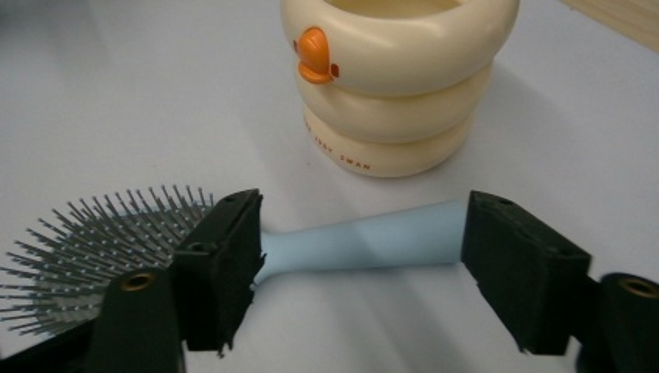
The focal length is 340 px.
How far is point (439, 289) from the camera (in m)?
0.170
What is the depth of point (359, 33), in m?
0.124
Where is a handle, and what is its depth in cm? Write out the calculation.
Position in the image: (407, 237)
Edges: (357, 220), (363, 267)
Apparent size = sqrt((363 - 357)**2 + (267 - 220)**2) = 47 px
True size ~ 2.4 cm
Depth = focal length * true size / apparent size = 340 * 2.4 / 47 = 17.4 cm
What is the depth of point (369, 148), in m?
0.177
